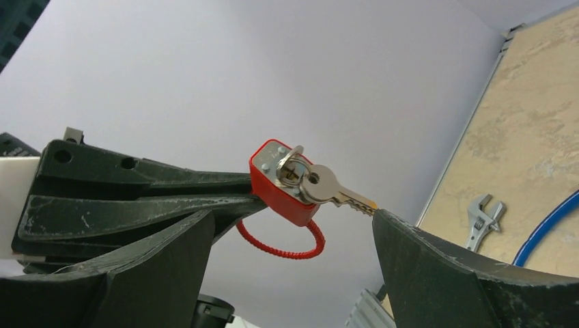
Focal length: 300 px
Operator: Lateral shift needed to align the end effector with the padlock? Measure in cm.
Robot: left: 0.6 centimeters
